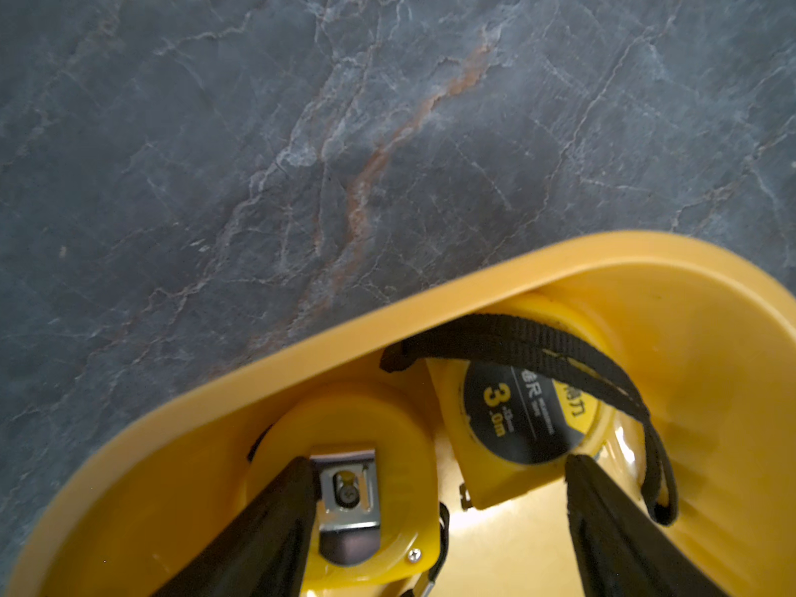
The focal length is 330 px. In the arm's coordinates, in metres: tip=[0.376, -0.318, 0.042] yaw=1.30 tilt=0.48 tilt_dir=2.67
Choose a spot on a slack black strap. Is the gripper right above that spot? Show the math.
Slack black strap: pixel (509, 341)
Going straight down, the gripper lands at: (434, 467)
Offset right in the image ≈ 0.017 m
Offset up in the image ≈ 0.038 m
Image right, in the arm's axes = (cos(yaw), sin(yaw)) = (cos(1.30), sin(1.30)) = (0.267, 0.964)
Image up, in the arm's axes = (-sin(yaw), cos(yaw)) = (-0.964, 0.267)
Move = offset right · image right + offset up · image up = 0.017 · (0.267, 0.964) + 0.038 · (-0.964, 0.267) = (-0.032, 0.027) m
Target = tip + move = (0.376, -0.318) + (-0.032, 0.027) = (0.344, -0.291) m
Distance to move = √((-0.032)² + 0.027²) = 0.042 m
Lined up (within 0.02 m)? 0.042 ≥ 0.02, so no
